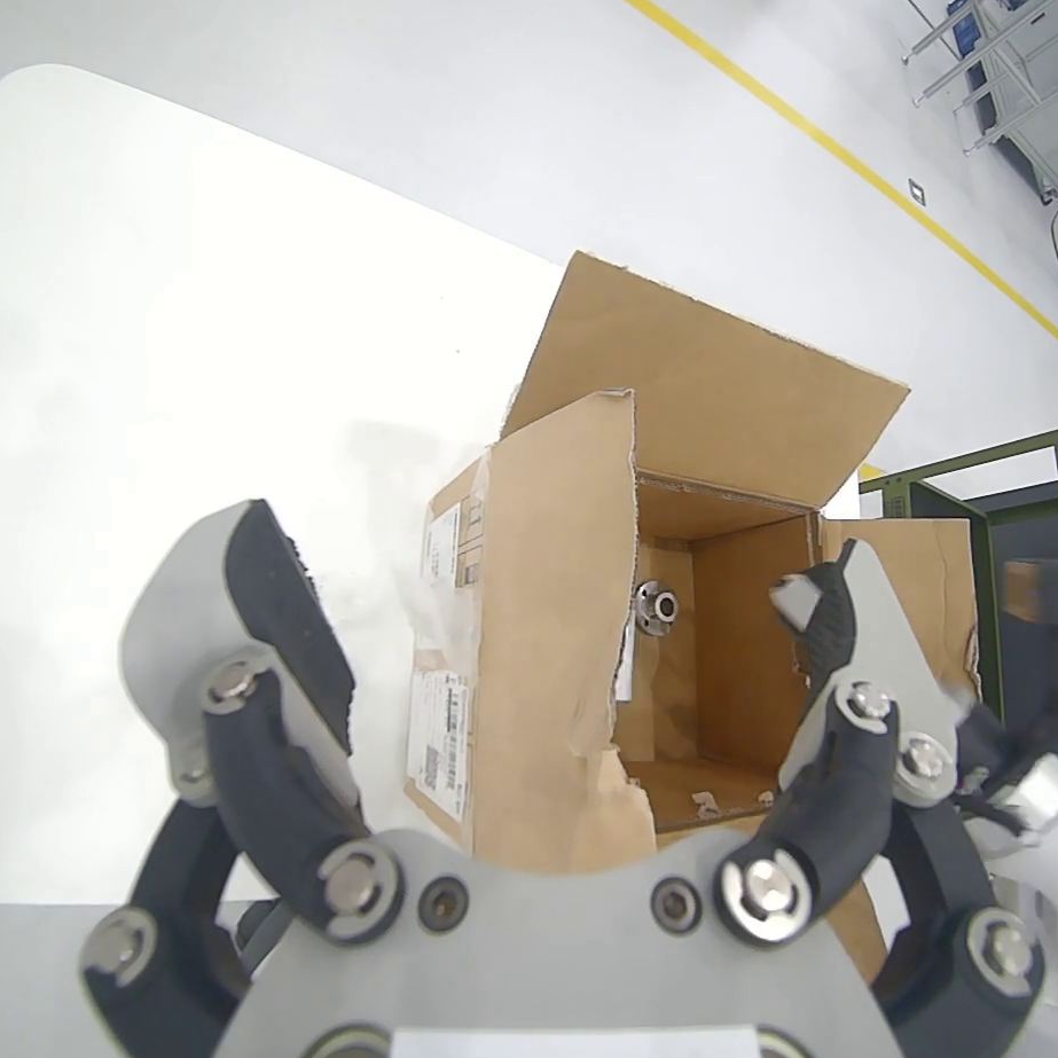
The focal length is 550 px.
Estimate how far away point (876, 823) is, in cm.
6.9
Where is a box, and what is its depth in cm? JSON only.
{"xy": [674, 444], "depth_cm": 38.0}
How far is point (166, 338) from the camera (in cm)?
39.9
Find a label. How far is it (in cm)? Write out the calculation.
Location: (440, 696)
Endpoints: (437, 803), (439, 670)
Apparent size = √((439 - 437)² + (803 - 670)²) = 133 px
True size ≈ 8.4 cm
Depth = focal length · true size / apparent size = 550 · 8.4 / 133 = 34.7 cm
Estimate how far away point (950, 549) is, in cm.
45.7
